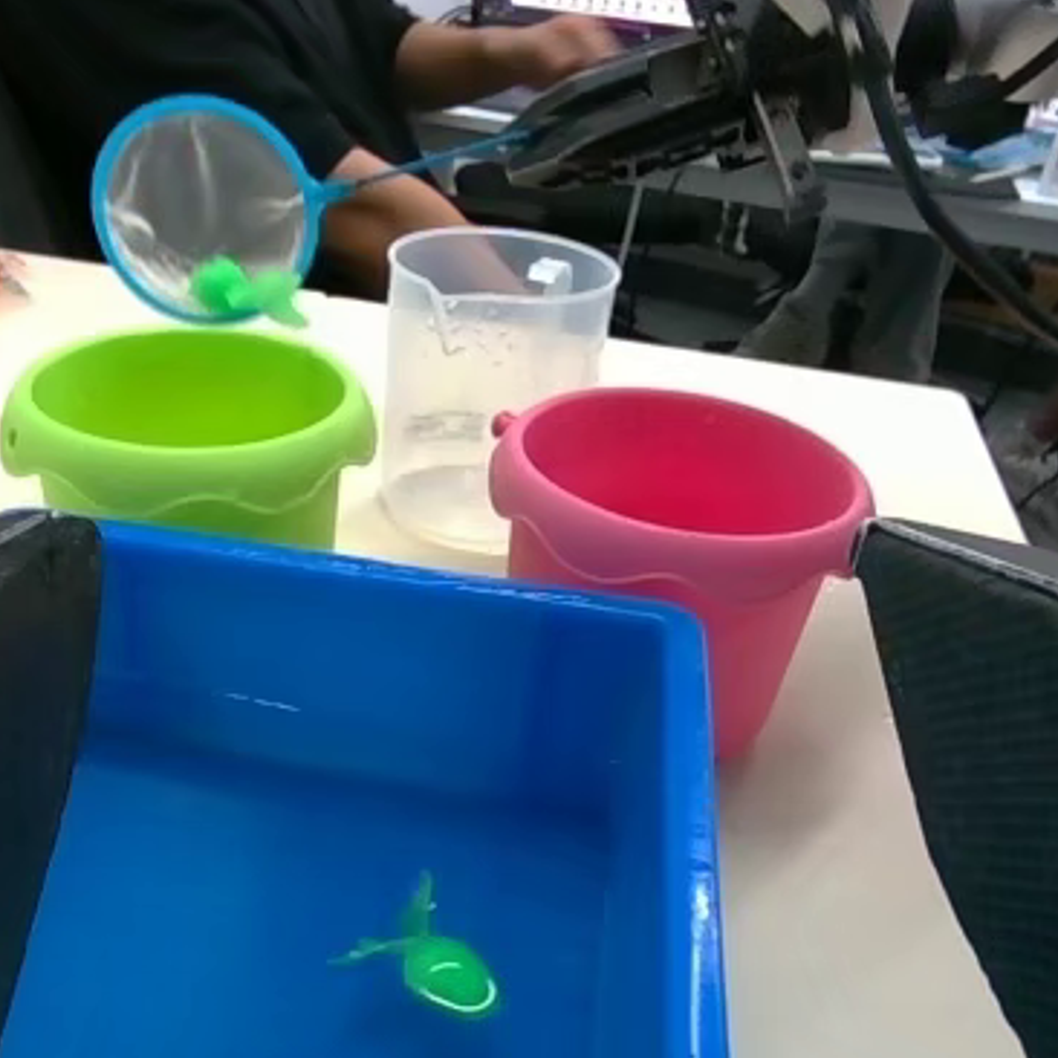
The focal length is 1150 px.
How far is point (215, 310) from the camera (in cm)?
46.4
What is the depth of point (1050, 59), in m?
0.351
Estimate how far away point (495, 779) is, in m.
0.319
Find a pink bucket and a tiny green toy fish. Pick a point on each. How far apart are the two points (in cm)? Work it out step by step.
Pink bucket: pixel (718, 510), depth ≈ 39.3 cm
Tiny green toy fish: pixel (440, 966), depth ≈ 25.8 cm
Offset across the image ≈ 15.1 cm
Depth offset = 39.3 - 25.8 = 13.5 cm
Distance = √(offset across the image² + depth offset²) = √(15.1² + 13.5²) = 20.3 cm
